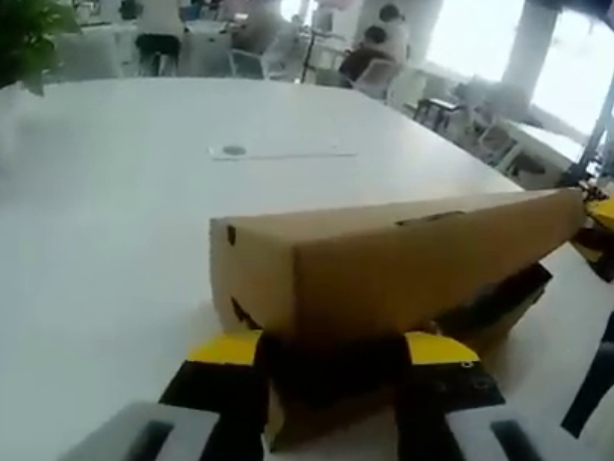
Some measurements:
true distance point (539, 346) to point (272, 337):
36 cm
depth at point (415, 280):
11 cm
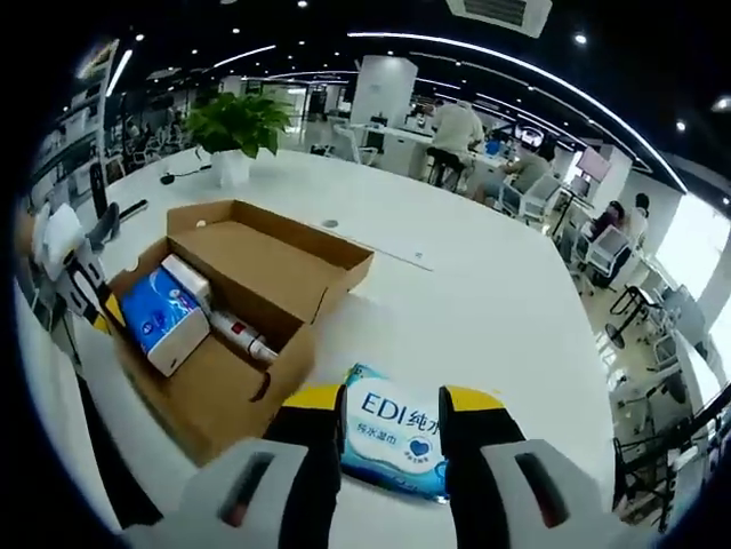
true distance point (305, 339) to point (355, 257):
16 cm
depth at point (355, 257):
34 cm
